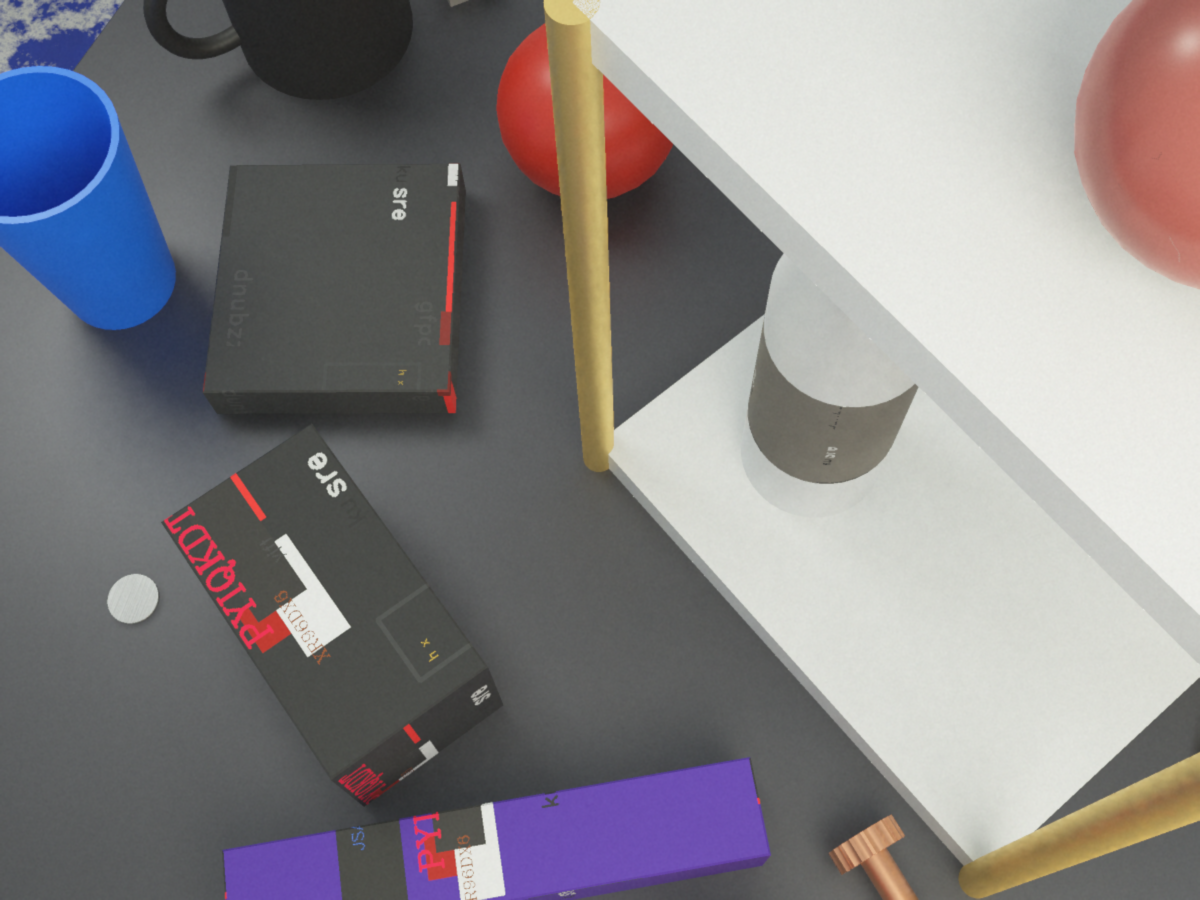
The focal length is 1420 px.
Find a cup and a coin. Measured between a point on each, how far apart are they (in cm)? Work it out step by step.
Cup: pixel (96, 228), depth ≈ 57.1 cm
Coin: pixel (133, 599), depth ≈ 60.3 cm
Difference across the image ≈ 15.2 cm
Depth difference = 60.3 - 57.1 = 3.2 cm
Straight-line distance = sqrt(difference across the image^2 + depth difference^2) = sqrt(15.2^2 + 3.2^2) = 15.5 cm
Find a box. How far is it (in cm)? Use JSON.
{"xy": [525, 845], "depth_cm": 52.5}
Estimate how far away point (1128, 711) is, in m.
0.56
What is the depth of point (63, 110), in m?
0.59
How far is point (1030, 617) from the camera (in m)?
0.58
